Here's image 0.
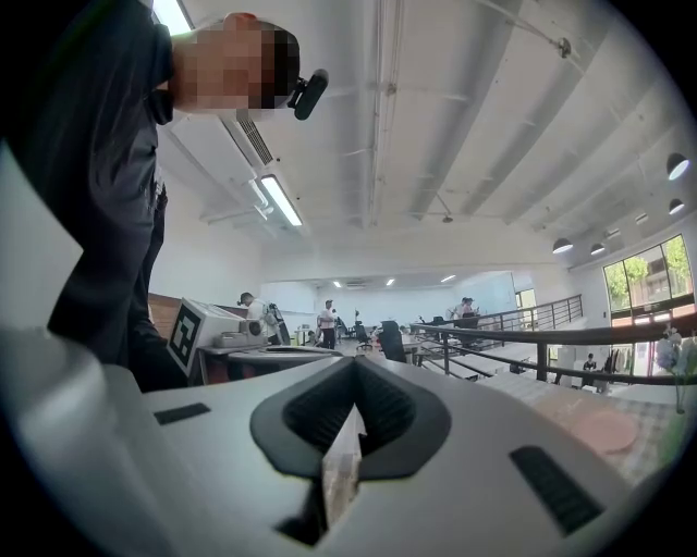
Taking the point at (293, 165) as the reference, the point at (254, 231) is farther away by 1.29 m.
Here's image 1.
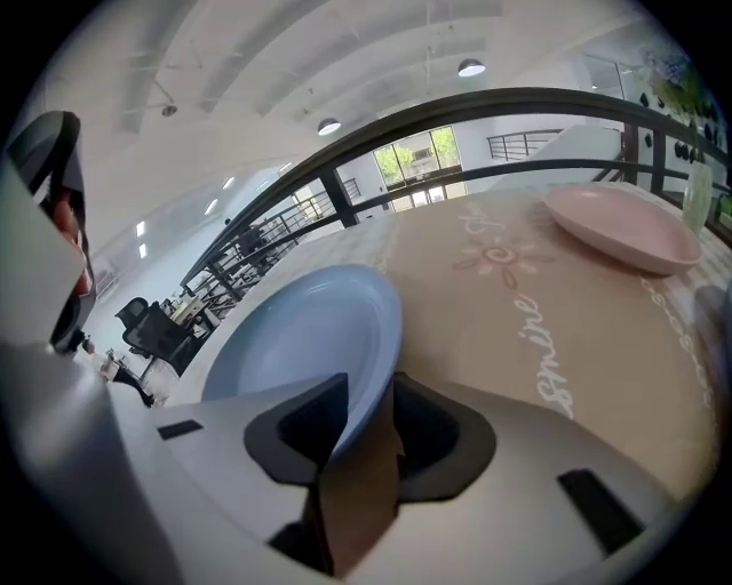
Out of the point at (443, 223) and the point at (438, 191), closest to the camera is the point at (443, 223).
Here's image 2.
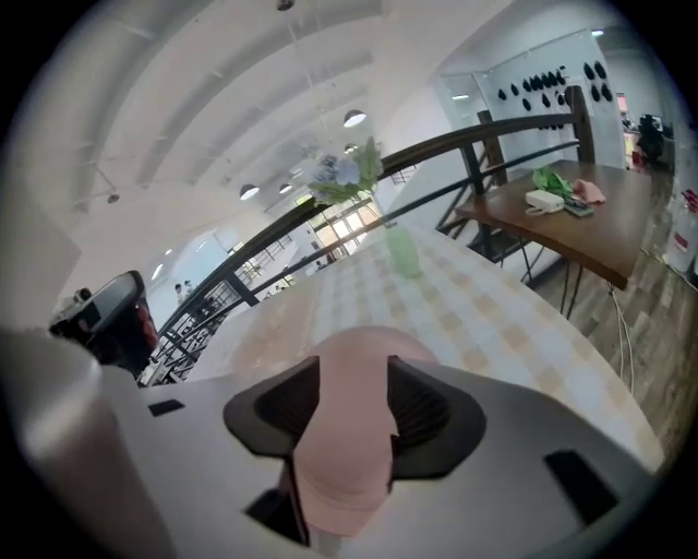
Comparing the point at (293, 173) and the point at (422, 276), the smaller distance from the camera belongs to the point at (422, 276).
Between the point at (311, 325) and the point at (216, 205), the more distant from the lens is the point at (216, 205).
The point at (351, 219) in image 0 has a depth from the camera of 3.67 m.
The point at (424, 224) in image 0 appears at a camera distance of 3.75 m.
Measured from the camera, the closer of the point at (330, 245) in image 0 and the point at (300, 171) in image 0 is the point at (300, 171) in image 0.
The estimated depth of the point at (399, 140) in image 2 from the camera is 3.92 m.
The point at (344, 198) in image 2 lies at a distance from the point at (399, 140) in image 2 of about 5.52 m.
